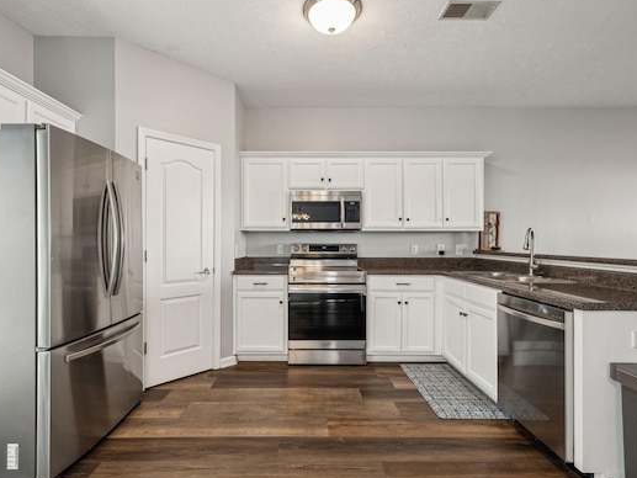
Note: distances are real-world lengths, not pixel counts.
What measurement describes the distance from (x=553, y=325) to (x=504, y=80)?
111 inches

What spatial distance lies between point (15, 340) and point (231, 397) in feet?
5.22

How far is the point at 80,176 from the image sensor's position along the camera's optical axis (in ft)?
6.74

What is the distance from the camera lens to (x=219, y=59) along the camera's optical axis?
336cm

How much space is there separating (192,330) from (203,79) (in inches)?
94.0

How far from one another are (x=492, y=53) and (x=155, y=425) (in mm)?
3928

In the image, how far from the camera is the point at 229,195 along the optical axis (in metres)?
3.79

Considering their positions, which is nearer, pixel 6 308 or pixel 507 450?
pixel 6 308

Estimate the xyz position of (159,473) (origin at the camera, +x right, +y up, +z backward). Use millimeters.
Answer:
(-851, -1251, -1956)

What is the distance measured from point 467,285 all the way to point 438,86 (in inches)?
84.4

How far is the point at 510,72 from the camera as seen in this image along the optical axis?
3.73 meters

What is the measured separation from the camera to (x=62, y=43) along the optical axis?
3.00m

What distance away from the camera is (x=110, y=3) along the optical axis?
257 cm

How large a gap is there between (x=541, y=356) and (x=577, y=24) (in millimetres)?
2449

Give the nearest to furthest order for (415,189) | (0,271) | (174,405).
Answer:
(0,271) → (174,405) → (415,189)

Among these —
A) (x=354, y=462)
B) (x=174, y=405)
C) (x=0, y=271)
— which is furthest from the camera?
(x=174, y=405)

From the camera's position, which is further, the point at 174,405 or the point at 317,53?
the point at 317,53

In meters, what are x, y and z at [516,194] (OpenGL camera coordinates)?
(2.39, 0.54, -4.74)

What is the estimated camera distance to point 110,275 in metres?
2.28

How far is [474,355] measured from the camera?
306cm

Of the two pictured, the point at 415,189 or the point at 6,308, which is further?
the point at 415,189

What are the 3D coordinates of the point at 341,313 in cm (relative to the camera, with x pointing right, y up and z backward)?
(22, -74, -376)

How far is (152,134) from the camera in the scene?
3.17m
